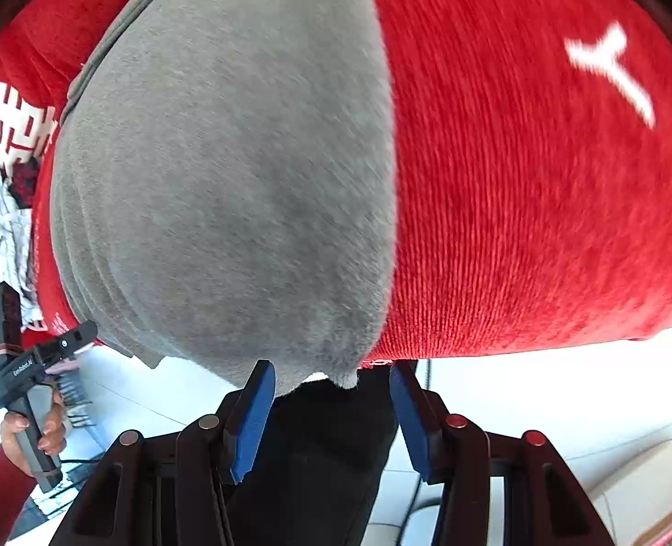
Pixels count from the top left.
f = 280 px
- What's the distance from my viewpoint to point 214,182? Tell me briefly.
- Around 0.091 meters.
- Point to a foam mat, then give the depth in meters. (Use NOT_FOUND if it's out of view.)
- NOT_FOUND
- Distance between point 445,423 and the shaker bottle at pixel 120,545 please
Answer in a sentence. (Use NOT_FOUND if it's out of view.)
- NOT_FOUND
